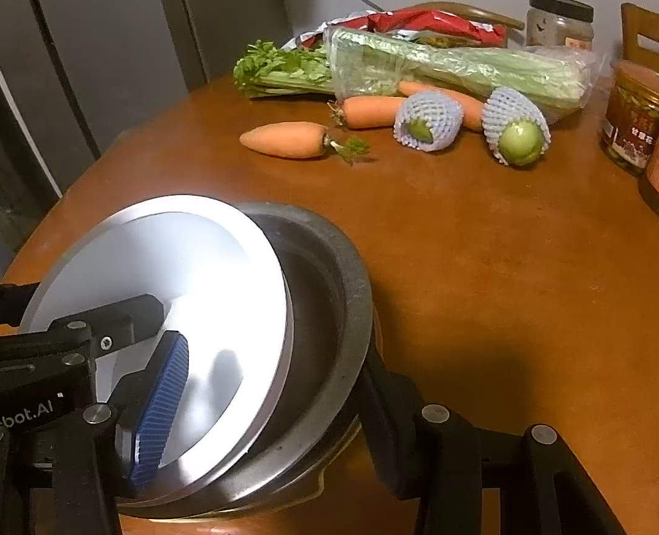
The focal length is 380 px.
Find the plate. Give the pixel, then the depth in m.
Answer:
(167, 277), 0.152 m

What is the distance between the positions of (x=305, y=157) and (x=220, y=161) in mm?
82

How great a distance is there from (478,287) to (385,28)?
307mm

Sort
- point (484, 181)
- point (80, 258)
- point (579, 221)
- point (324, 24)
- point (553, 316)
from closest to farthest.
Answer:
point (80, 258) < point (553, 316) < point (579, 221) < point (484, 181) < point (324, 24)

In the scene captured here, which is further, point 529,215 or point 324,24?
point 324,24

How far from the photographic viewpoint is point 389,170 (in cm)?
30.7

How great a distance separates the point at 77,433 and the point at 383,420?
0.224ft

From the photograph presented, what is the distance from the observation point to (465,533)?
49 mm

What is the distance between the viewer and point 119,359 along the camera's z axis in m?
0.14

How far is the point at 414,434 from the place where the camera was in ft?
0.26

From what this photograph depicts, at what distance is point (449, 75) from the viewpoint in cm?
31.4

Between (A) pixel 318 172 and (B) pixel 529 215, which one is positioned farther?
(A) pixel 318 172

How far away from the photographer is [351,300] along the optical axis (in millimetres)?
121

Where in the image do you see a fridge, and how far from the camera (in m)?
(45, 25), 0.693 m

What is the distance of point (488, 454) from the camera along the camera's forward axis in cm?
7.4

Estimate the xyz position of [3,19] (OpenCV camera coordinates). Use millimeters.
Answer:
(-1020, -804, 673)

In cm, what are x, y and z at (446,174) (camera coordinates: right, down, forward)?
(9.9, -7.5, 29.8)

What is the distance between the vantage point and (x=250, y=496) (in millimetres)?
87

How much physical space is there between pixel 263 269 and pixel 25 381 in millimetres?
76
